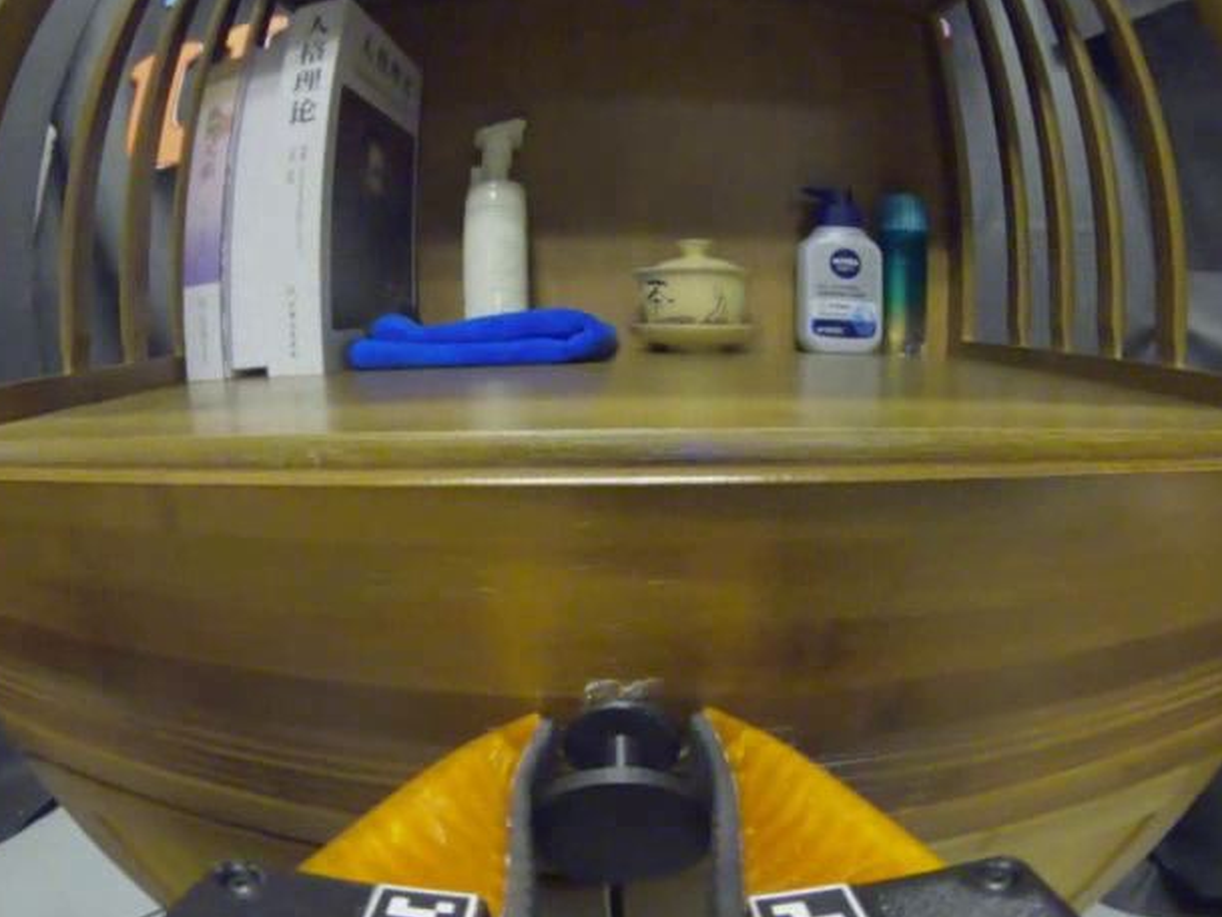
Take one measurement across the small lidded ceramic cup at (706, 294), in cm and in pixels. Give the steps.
Physical span ~ 6.7 cm
Opposite edges: (639, 294), (745, 294)
Span in the image = 745 - 639 = 106 px
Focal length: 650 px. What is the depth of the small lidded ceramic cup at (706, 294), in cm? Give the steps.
Depth = focal length * physical span / span in the image = 650 * 6.7 / 106 = 41.1 cm
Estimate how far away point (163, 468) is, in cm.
13.4
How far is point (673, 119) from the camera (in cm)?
42.8
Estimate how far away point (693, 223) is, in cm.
45.0
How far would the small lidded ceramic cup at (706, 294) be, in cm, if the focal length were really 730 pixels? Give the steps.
Depth = focal length * physical span / span in the image = 730 * 6.7 / 106 = 46.1 cm
